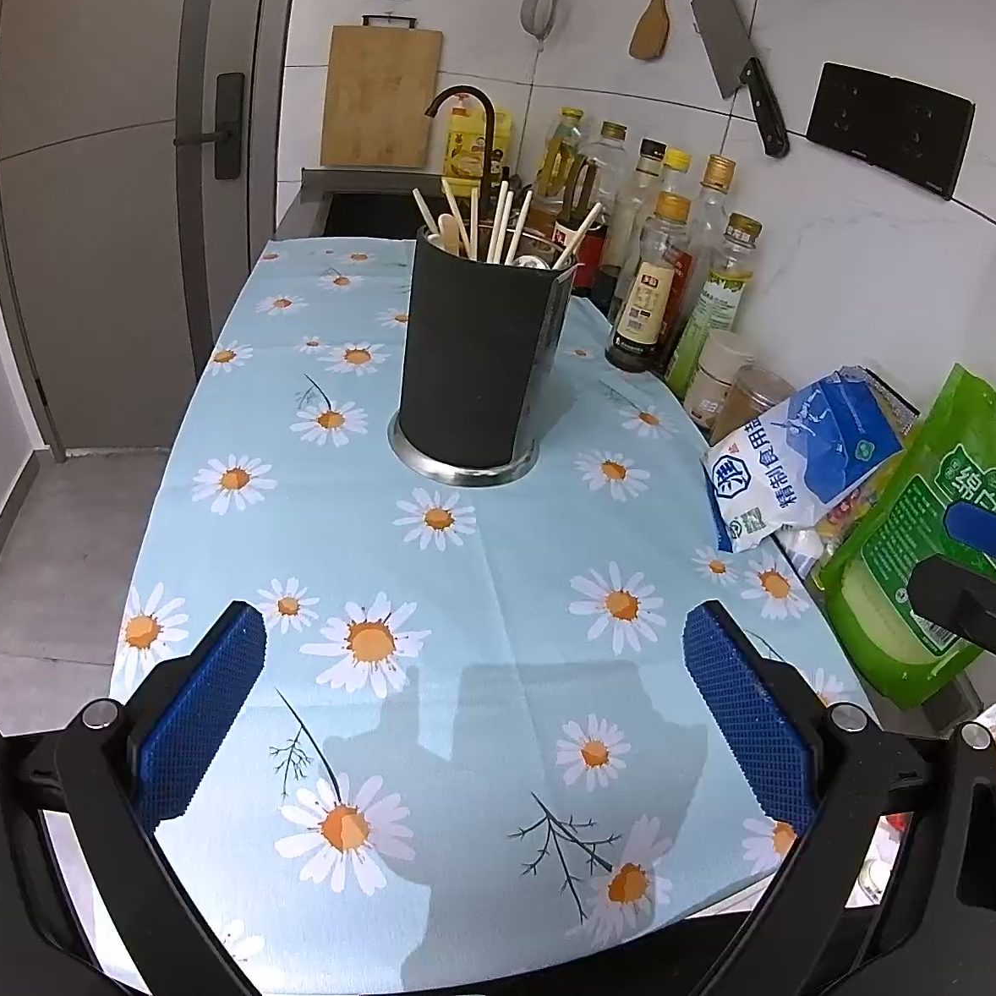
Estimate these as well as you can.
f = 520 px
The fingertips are 5.7in off the table.
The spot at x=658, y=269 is 4.7in above the table.
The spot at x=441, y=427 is 1.5in above the table.
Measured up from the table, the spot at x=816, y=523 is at 1.6in.
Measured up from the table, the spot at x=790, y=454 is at 2.5in.
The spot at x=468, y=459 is 0.7in above the table.
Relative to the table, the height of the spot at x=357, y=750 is 0.0in.
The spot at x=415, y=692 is 0.0in above the table.
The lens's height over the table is 10.0in.
